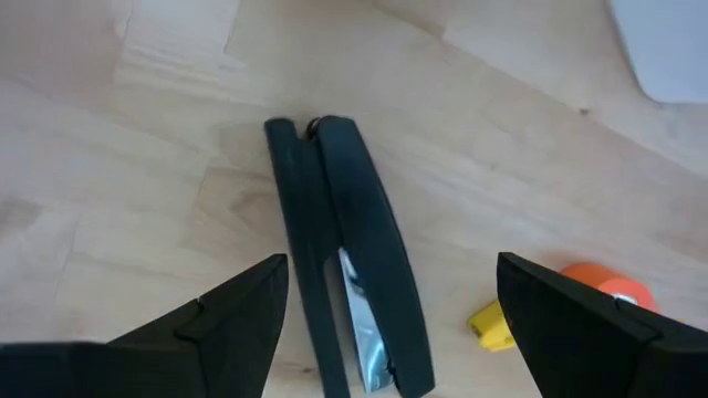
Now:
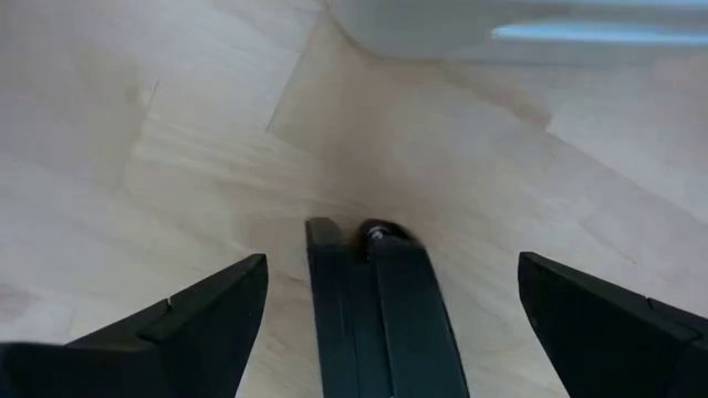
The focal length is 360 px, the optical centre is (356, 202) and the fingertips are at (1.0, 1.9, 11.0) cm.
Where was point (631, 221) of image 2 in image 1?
[514, 109]
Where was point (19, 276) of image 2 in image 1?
[24, 189]
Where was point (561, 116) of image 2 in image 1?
[451, 28]
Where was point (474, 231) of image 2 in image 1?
[395, 123]
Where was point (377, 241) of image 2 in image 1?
[320, 124]
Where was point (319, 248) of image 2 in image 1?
[278, 143]
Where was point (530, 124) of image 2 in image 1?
[428, 35]
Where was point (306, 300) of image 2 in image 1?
[272, 193]
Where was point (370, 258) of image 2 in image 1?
[317, 142]
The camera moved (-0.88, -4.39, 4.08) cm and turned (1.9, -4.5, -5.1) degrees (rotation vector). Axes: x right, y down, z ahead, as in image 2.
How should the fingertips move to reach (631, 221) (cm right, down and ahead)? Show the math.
In image 1: (514, 109)
Lens distortion: small
With the camera's turn undone = (514, 109) rotated by (-1.9, 4.5, 5.1) degrees = (555, 134)
Shift in y = 134 - 221 = -87 px
Pixels from centre = 134 - 202 = -68 px
Depth = (focal length * move down - pixels from centre * move ahead) / shift = (360 * (-4.39) - (-68) * 4.08) / (-87) = (-1580.4 - (-277.44)) / (-87) = -1302.96 / (-87) = 15.0 cm
Right of the camera = (x - centre x) * depth / focal length = (631 - 356) * 15.0 / 360 = 11.5 cm
Down from the camera = (y - centre y) * depth / focal length = (221 - 202) * 15.0 / 360 = 0.8 cm
From the fingertips = (right, down, depth) - fingertips = (11.5, 0.8, 15.0) - (1.0, 1.9, 11.0) = (10.5, -1.1, 4.0) cm
Would closing now pinch that exact spot? no
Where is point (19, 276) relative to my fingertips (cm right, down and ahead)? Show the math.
In image 1: (24, 189)
Lens distortion: small
With the camera's turn undone = (24, 189) rotated by (-1.9, 4.5, 5.1) degrees = (75, 175)
Shift in y = 175 - 276 = -101 px
Pixels from centre = 175 - 202 = -27 px
Depth = (focal length * move down - pixels from centre * move ahead) / shift = (360 * (-4.39) - (-27) * 4.08) / (-101) = (-1580.4 - (-110.16)) / (-101) = -1470.24 / (-101) = 14.6 cm
Right of the camera ~ -13.9 cm
Down from the camera ~ 3.1 cm
From the fingertips = (right, down, depth) - fingertips = (-13.9, 3.1, 14.6) - (1.0, 1.9, 11.0) = (-14.9, 1.2, 3.6) cm
Would closing now pinch that exact spot? no
